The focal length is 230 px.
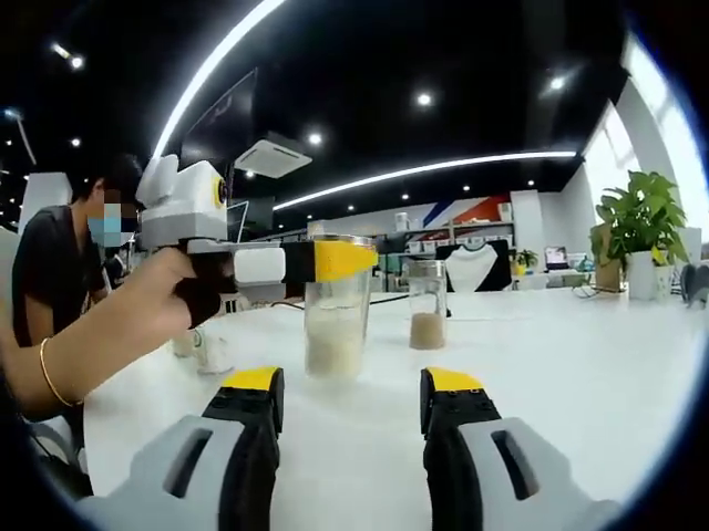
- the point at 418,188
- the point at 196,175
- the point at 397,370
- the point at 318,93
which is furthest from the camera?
the point at 418,188

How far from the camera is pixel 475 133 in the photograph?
2.855 metres

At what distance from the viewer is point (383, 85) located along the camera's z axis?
206.9 centimetres

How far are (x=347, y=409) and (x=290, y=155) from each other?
338.2 cm

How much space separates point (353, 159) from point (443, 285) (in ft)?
13.429

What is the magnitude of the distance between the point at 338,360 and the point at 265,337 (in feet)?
0.819

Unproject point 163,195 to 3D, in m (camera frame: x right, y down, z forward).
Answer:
(-0.132, -0.049, 0.119)

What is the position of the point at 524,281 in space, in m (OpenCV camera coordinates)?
(2.049, 0.195, 2.212)

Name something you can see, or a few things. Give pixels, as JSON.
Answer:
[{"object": "tabletop", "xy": [576, 364]}]

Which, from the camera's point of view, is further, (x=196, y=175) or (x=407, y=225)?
(x=407, y=225)

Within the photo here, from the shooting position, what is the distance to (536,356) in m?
0.201

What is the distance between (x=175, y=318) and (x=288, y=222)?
19.896 ft

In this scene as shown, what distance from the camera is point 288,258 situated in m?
0.141

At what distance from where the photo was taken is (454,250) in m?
1.226

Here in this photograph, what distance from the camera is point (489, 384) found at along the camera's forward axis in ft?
0.569

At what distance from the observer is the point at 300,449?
111mm

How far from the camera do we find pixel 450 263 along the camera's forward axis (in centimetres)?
121.2

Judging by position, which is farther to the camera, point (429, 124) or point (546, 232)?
point (546, 232)
